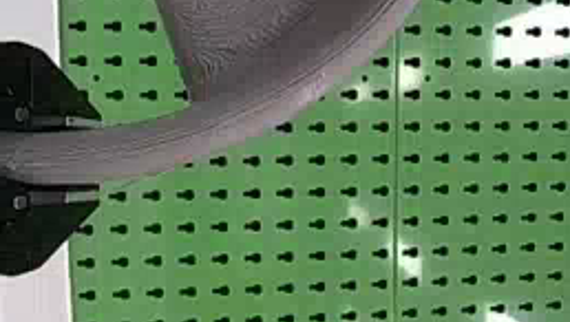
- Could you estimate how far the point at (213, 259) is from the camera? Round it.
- 72 cm
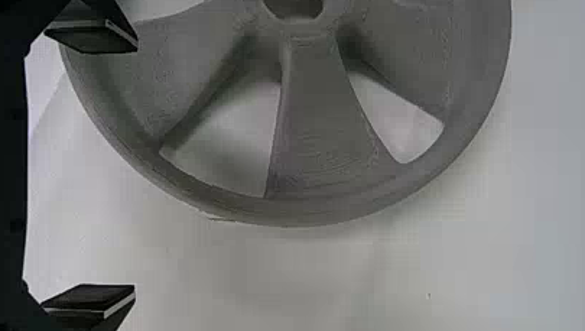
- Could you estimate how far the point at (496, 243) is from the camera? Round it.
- 23 cm
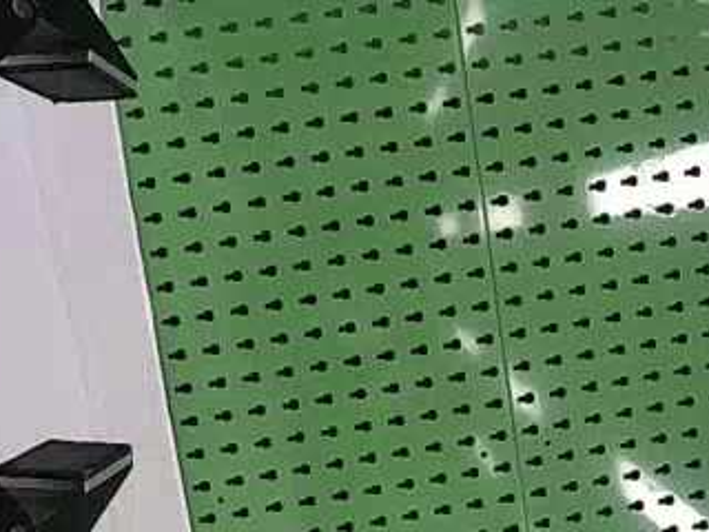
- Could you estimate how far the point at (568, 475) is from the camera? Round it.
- 72 cm
